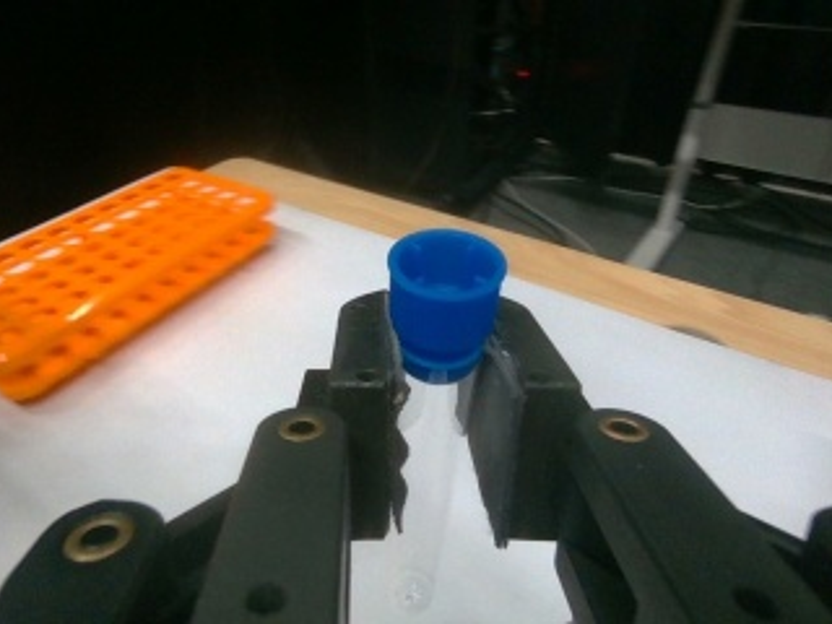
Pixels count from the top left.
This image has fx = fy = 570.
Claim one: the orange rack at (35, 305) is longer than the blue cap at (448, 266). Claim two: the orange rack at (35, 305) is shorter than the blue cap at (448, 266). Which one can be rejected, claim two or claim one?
claim two
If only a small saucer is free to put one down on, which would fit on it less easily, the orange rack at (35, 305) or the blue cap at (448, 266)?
the orange rack
